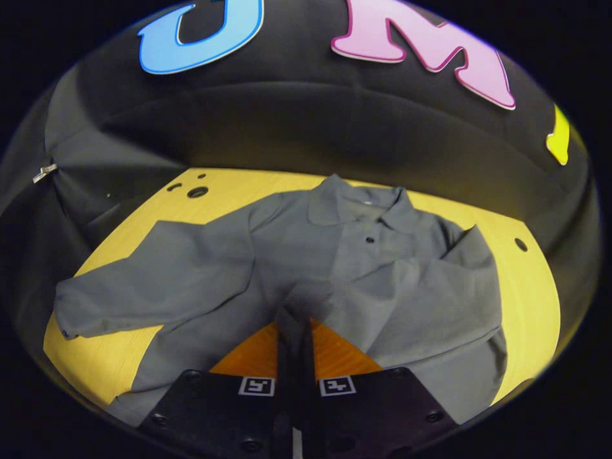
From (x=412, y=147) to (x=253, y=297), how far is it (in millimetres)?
414

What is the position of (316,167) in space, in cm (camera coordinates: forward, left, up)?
(45.6, -2.5, 16.3)

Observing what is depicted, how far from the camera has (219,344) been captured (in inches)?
6.46

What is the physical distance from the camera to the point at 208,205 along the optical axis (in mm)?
394

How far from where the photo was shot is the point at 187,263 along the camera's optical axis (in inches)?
10.08

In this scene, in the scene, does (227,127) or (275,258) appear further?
(227,127)

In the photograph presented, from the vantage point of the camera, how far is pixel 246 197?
0.415 meters

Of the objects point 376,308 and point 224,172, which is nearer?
point 376,308

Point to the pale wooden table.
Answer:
(526, 286)

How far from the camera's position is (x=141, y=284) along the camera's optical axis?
0.213 metres

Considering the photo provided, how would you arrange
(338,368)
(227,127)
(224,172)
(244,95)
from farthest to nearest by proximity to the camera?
(224,172), (227,127), (244,95), (338,368)

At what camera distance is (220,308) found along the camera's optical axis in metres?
0.202

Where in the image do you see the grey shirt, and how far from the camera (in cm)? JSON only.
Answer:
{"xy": [289, 268], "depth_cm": 26.9}

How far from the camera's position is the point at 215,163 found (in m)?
0.492

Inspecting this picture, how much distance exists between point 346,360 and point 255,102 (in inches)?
17.02

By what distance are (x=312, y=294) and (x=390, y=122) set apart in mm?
356

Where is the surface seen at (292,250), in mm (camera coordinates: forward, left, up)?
(299, 19, -35)

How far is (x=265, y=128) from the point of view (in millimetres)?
372

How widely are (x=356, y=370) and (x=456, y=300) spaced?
0.205 m
